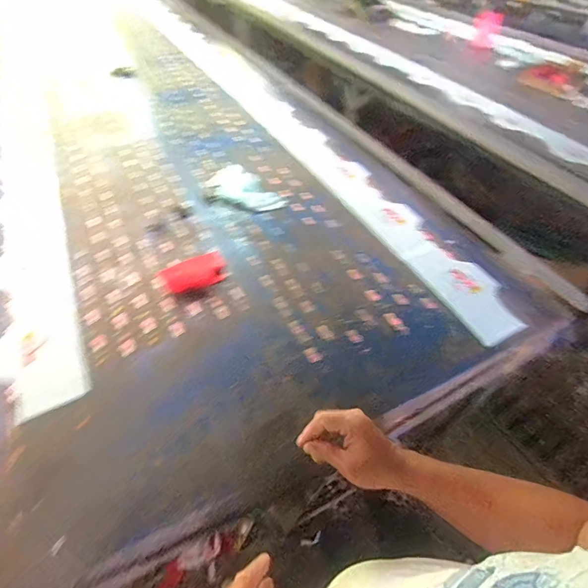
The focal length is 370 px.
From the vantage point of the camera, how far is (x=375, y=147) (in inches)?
51.74

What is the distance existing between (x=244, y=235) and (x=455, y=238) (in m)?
0.59

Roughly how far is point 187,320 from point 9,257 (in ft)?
1.76

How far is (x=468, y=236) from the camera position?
41.38 inches

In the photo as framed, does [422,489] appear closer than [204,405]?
Yes

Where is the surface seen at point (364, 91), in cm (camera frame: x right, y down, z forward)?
(38.7, -111.0, 200.6)

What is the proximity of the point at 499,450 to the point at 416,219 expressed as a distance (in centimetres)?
131.4

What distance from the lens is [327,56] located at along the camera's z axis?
2.15 meters

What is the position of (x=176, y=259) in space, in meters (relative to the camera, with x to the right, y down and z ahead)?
(-0.298, -0.088, 0.925)

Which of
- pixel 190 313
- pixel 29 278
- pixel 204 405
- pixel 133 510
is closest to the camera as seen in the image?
pixel 133 510

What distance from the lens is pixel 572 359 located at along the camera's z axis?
1.76 meters

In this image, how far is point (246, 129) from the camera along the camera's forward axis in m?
1.38

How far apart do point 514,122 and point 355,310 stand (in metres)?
1.25

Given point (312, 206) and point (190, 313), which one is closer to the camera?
point (190, 313)

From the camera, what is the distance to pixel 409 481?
46.4 cm

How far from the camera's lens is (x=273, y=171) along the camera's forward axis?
1.23 m

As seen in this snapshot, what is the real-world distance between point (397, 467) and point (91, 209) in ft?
3.38

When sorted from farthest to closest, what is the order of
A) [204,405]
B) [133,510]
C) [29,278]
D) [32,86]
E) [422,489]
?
[32,86]
[29,278]
[204,405]
[133,510]
[422,489]

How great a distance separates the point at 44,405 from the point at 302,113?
138.3cm

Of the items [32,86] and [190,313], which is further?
[32,86]

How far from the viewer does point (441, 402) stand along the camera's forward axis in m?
0.73

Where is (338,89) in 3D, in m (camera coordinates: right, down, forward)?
(0.272, -1.240, 2.220)

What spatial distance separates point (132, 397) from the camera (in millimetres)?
694
